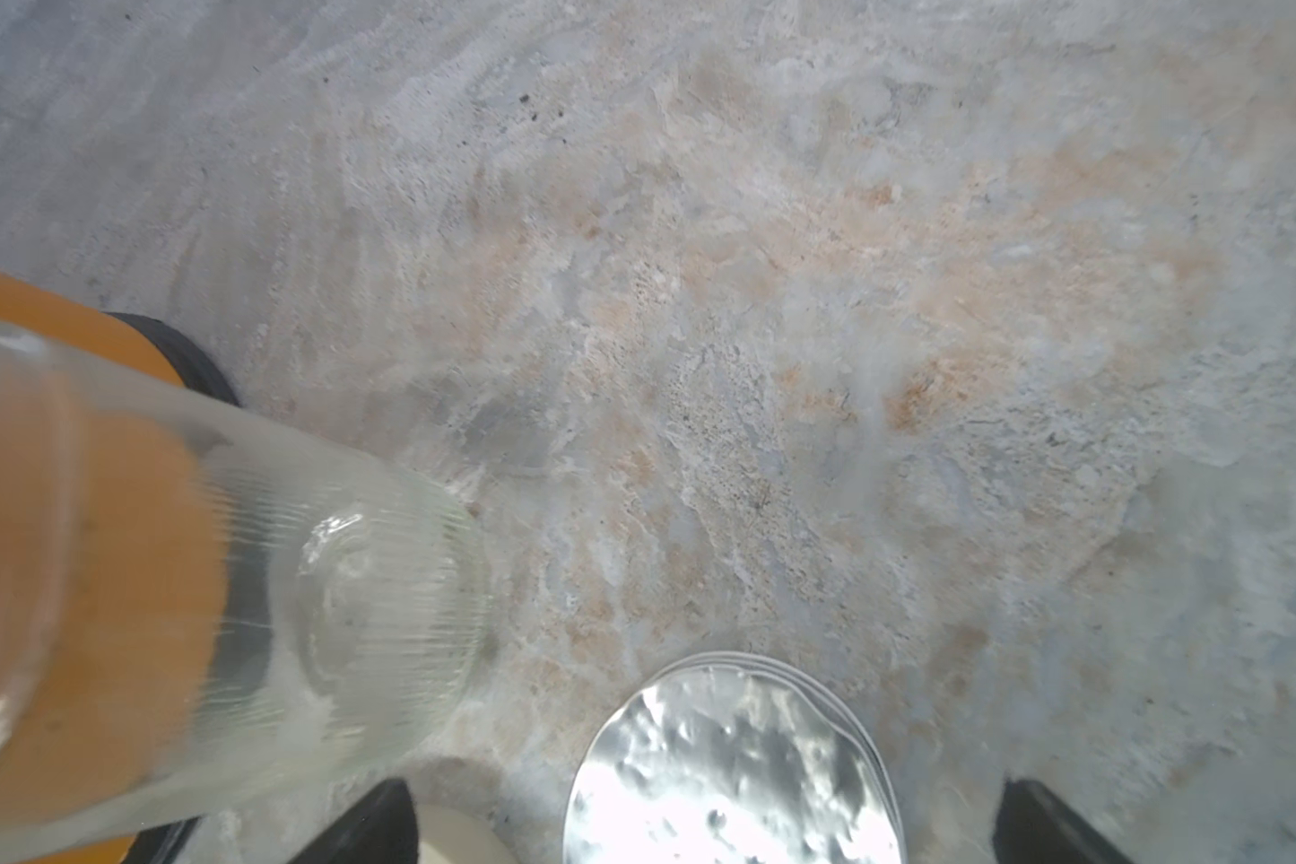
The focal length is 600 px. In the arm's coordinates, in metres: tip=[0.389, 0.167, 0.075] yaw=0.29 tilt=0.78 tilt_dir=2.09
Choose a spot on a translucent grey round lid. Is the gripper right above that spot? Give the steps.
Translucent grey round lid: at (736, 858)
Going straight down, the gripper lands at: (772, 765)
Offset right in the picture ≈ -0.009 m
Offset up in the picture ≈ -0.020 m
Picture right, in the arm's axes = (cos(yaw), sin(yaw)) = (cos(0.29), sin(0.29)) = (0.958, 0.286)
Picture up, in the arm's axes = (-sin(yaw), cos(yaw)) = (-0.286, 0.958)
Move = offset right × picture right + offset up × picture up = -0.009 × (0.958, 0.286) + (-0.020) × (-0.286, 0.958) = (-0.003, -0.022) m
New position = tip + move = (0.389, 0.167) + (-0.003, -0.022) = (0.386, 0.145) m
Distance to move = √((-0.003)² + (-0.022)²) = 0.022 m
Lined up (within 0.02 m)? 0.022 ≥ 0.02, so no
